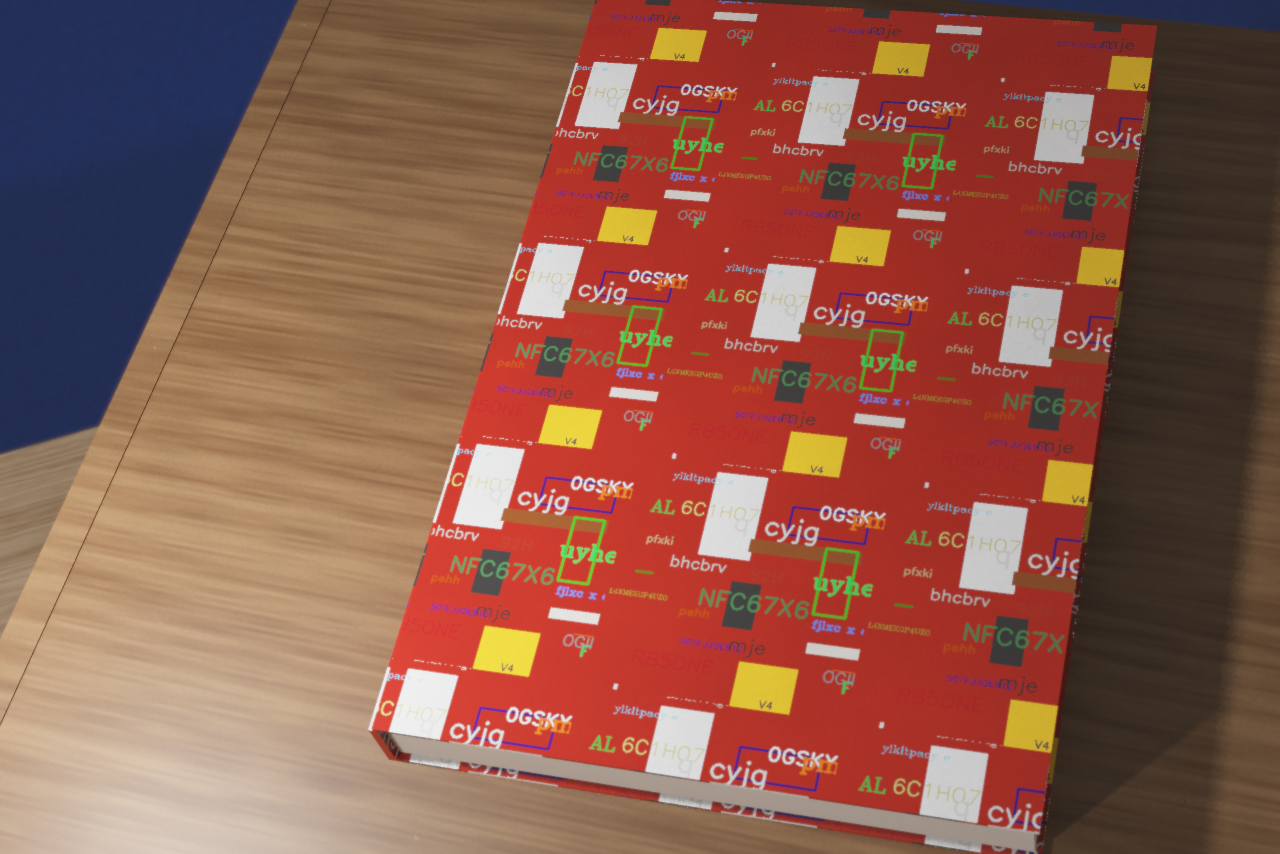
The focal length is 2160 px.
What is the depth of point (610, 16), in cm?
58.8
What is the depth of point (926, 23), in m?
0.567
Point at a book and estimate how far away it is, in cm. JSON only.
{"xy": [791, 423], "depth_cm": 51.0}
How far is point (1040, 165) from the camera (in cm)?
53.7
